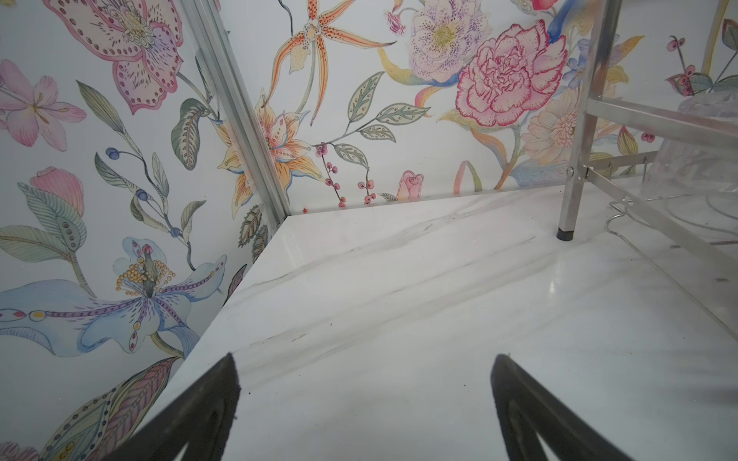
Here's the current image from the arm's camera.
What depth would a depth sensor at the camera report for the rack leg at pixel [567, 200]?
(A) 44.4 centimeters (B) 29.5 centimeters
(B)
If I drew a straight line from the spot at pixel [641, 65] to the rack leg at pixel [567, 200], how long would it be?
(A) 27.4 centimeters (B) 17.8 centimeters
(A)
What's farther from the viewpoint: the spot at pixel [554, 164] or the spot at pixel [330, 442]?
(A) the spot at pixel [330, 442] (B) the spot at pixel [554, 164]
(B)
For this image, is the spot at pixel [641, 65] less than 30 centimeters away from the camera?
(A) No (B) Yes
(A)
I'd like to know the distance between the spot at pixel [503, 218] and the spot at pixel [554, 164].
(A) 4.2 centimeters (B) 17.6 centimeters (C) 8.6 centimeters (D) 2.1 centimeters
(B)
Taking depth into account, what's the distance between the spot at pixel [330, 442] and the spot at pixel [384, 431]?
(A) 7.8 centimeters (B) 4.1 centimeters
(B)
